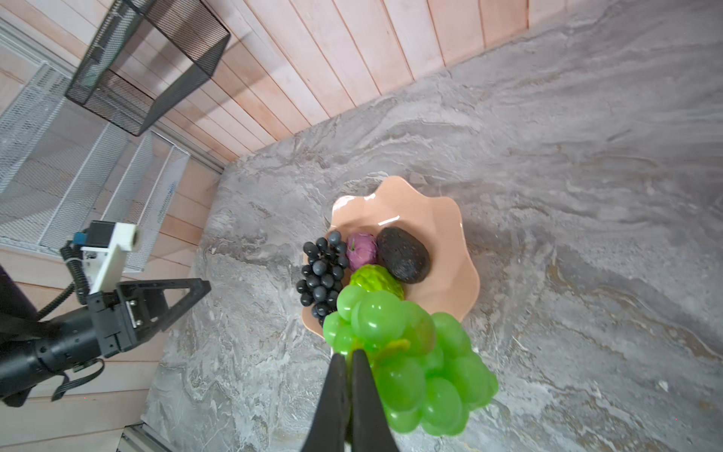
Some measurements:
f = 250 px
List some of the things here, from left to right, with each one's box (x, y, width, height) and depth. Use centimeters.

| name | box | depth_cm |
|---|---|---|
| pink plate | [301, 176, 179, 160] | 30.3 |
| green bumpy fruit | [349, 264, 55, 36] | 32.3 |
| dark avocado | [377, 226, 54, 58] | 32.3 |

